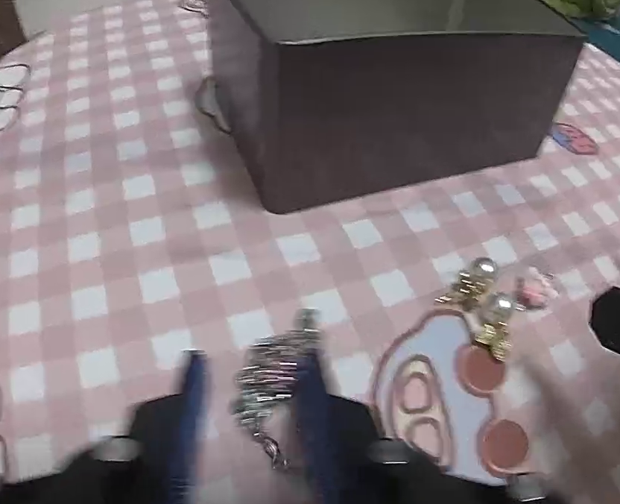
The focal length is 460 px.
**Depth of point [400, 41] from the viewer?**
Around 12.6 centimetres

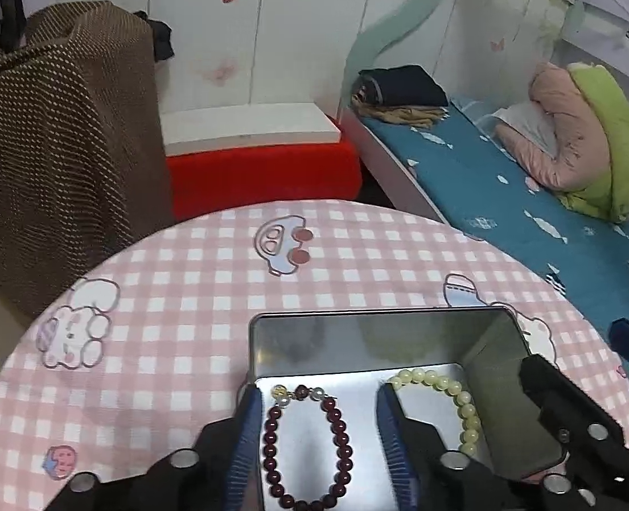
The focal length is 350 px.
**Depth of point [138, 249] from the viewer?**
Around 26.7 centimetres

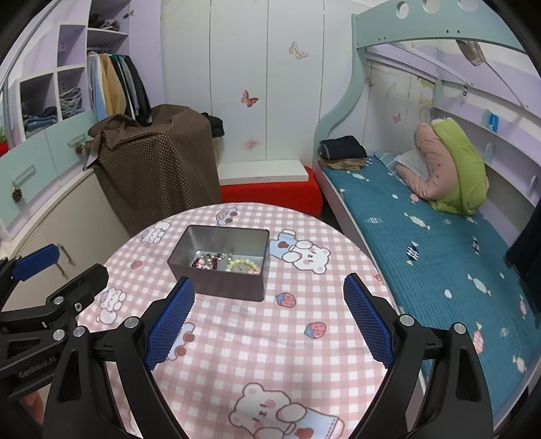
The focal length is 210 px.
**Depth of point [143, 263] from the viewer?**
Around 36.6 centimetres

